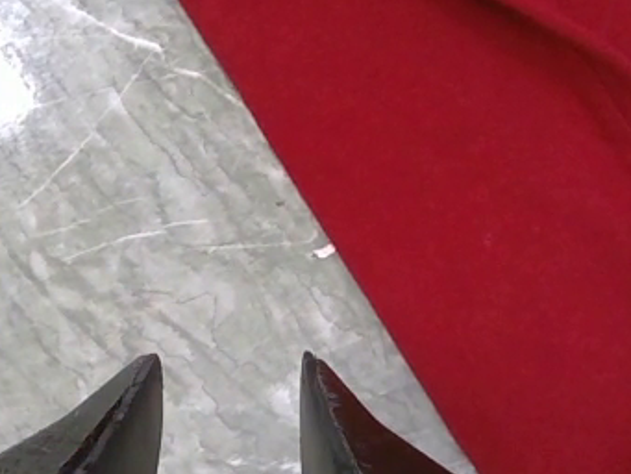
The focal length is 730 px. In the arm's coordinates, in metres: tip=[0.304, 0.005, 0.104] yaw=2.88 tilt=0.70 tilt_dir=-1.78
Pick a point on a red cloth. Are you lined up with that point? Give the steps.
Red cloth: at (532, 71)
Spot straight below the gripper: (254, 291)
Offset right in the image ~ 0.085 m
Offset up in the image ~ 0.069 m
Image right, in the arm's axes = (cos(yaw), sin(yaw)) = (cos(2.88), sin(2.88)) = (-0.966, 0.259)
Image up, in the arm's axes = (-sin(yaw), cos(yaw)) = (-0.259, -0.966)
Move = offset right * image right + offset up * image up = 0.085 * (-0.966, 0.259) + 0.069 * (-0.259, -0.966) = (-0.100, -0.045) m
New position = tip + move = (0.304, 0.005) + (-0.100, -0.045) = (0.204, -0.040) m
Distance to move = sqrt((-0.100)**2 + (-0.045)**2) = 0.110 m
Lined up (within 0.02 m)? 0.110 >= 0.02, so no
